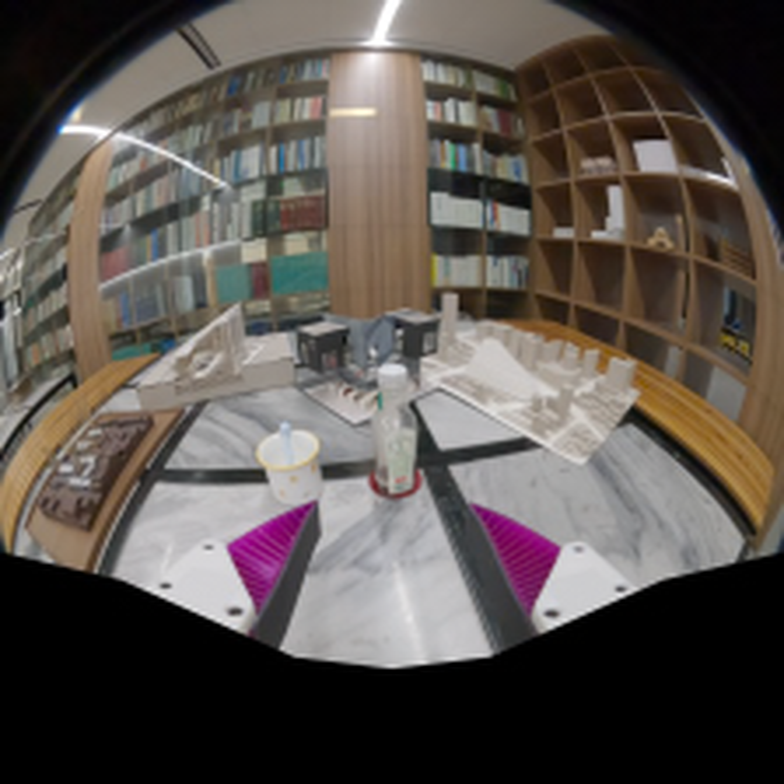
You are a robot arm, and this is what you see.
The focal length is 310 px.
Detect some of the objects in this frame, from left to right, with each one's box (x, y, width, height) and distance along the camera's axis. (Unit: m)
white architectural model: [136, 304, 158, 106], 0.804 m
book: [172, 276, 24, 39], 1.920 m
book: [214, 262, 38, 42], 1.992 m
book: [248, 262, 22, 39], 2.007 m
white paper cup: [256, 430, 66, 78], 0.427 m
book: [273, 252, 56, 46], 2.065 m
black box: [298, 322, 52, 52], 0.708 m
clear plastic bottle: [374, 364, 42, 133], 0.418 m
black box: [396, 315, 45, 45], 0.712 m
white architectural model: [424, 322, 213, 140], 0.635 m
wooden bookshelf: [424, 52, 143, 266], 2.279 m

